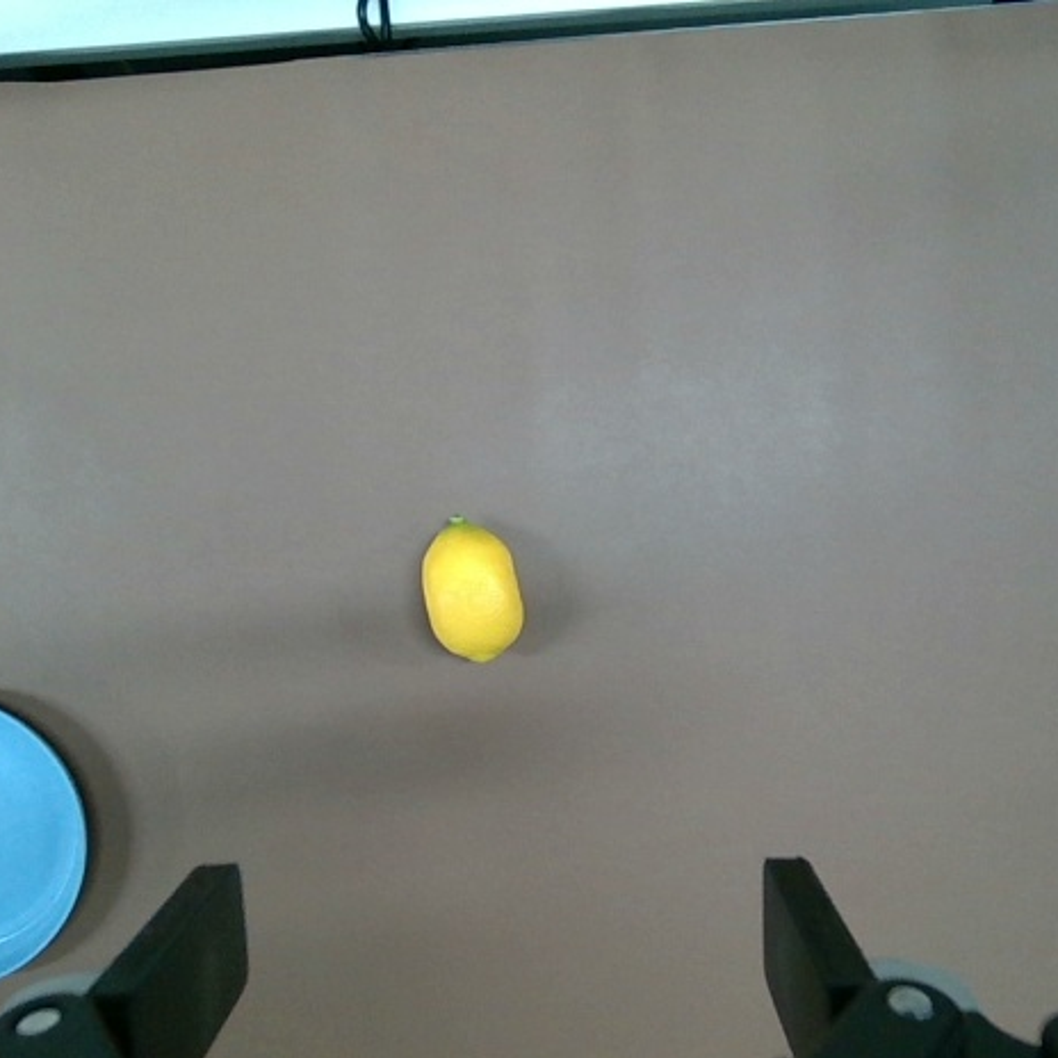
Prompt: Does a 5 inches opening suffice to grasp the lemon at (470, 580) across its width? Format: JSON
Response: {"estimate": true}

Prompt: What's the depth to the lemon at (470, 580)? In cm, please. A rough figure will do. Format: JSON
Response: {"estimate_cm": 53}

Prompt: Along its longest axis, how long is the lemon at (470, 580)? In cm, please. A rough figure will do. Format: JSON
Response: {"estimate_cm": 9}

